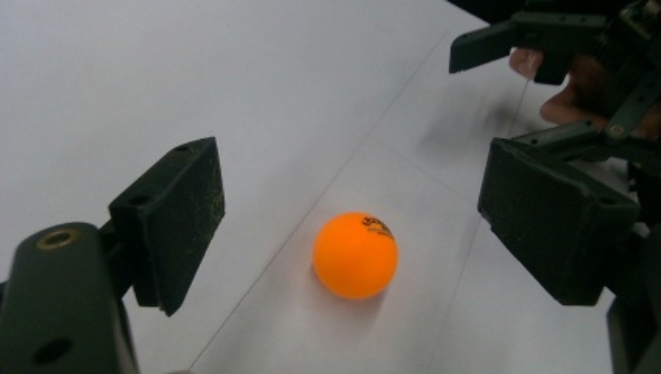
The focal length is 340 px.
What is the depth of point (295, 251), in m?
0.176
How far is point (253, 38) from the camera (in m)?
0.262
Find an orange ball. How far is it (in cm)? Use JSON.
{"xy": [354, 256], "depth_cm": 14.3}
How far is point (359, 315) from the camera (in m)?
0.167
